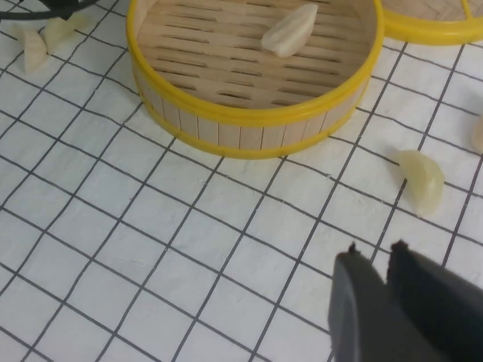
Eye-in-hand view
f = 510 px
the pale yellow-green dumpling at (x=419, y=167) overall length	5 centimetres
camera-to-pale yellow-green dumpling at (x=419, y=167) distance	42 centimetres
